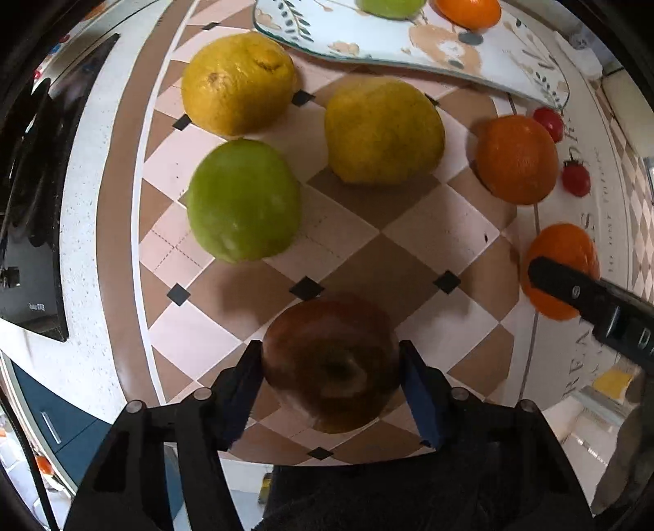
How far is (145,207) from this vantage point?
13.3cm

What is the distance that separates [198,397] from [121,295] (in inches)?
5.25

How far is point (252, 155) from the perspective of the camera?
0.092 m

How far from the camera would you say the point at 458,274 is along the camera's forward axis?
13.6cm

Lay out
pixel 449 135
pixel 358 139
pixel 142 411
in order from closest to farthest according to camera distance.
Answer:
1. pixel 142 411
2. pixel 358 139
3. pixel 449 135

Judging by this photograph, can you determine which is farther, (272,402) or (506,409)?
(272,402)

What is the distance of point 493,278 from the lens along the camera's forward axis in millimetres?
136

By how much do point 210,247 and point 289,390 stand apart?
2.59 inches

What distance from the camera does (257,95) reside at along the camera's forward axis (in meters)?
0.087

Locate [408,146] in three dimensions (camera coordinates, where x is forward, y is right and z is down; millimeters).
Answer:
(82, 30, -50)

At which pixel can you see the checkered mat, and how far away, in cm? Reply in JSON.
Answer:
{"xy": [368, 253], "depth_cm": 13.5}

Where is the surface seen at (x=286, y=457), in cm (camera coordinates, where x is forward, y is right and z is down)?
(14.8, -3.1, 13.2)

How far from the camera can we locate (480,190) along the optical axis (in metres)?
0.131

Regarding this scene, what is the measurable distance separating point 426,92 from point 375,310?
0.148 m

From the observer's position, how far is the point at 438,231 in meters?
0.134

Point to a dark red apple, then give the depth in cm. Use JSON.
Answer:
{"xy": [331, 363], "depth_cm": 8.6}

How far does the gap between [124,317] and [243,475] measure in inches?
43.88

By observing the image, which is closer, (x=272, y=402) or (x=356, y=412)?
(x=356, y=412)

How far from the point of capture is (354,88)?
0.269ft
